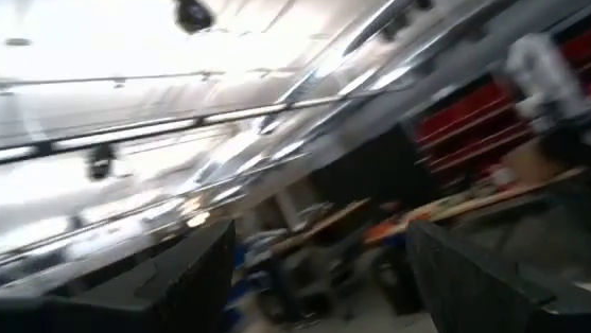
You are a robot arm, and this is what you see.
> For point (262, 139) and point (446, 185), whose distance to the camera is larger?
I'd go with point (262, 139).
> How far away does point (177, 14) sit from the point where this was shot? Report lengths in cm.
Depth: 287 cm.
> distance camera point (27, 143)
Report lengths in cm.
Roughly 342 cm.
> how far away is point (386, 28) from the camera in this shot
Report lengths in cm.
I'd say 461 cm.
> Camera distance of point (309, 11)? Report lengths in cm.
Its depth is about 364 cm.
